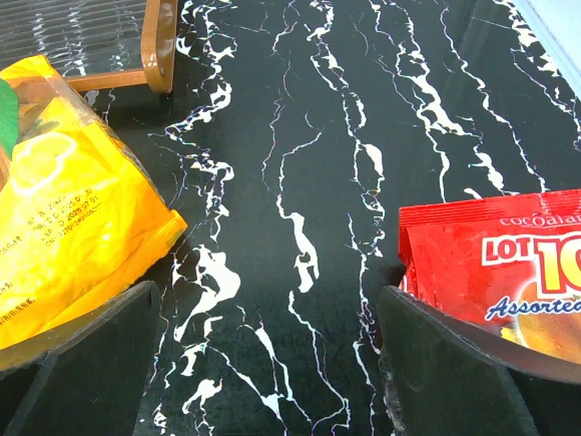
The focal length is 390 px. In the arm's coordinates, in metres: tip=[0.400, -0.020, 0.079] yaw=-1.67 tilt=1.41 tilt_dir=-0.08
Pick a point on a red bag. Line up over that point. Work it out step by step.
Red bag: pixel (497, 263)
Where the gripper would land: (275, 346)
Error right in the image ≈ 0.103 m
Error up in the image ≈ 0.022 m
Image right, in the arm's axes = (cos(yaw), sin(yaw)) = (cos(-1.67), sin(-1.67)) = (-0.099, -0.995)
Image up, in the arm's axes = (-sin(yaw), cos(yaw)) = (0.995, -0.099)
Move = error right × image right + error up × image up = 0.103 × (-0.099, -0.995) + 0.022 × (0.995, -0.099) = (0.012, -0.105) m
New position = tip + move = (0.400, -0.020) + (0.012, -0.105) = (0.412, -0.125) m
Length of the move = √(0.012² + (-0.105)²) = 0.106 m
Lined up before the move (within 0.02 m)? 0.106 ≥ 0.02, so no
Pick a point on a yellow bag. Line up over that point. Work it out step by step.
Yellow bag: pixel (78, 223)
Where the gripper would land: (275, 346)
Error right in the image ≈ -0.087 m
Error up in the image ≈ 0.042 m
Image right, in the arm's axes = (cos(yaw), sin(yaw)) = (cos(-1.67), sin(-1.67)) = (-0.099, -0.995)
Image up, in the arm's axes = (-sin(yaw), cos(yaw)) = (0.995, -0.099)
Move = error right × image right + error up × image up = -0.087 × (-0.099, -0.995) + 0.042 × (0.995, -0.099) = (0.050, 0.082) m
New position = tip + move = (0.400, -0.020) + (0.050, 0.082) = (0.450, 0.062) m
Length of the move = √(0.050² + 0.082²) = 0.096 m
Lined up before the move (within 0.02 m)? 0.096 ≥ 0.02, so no
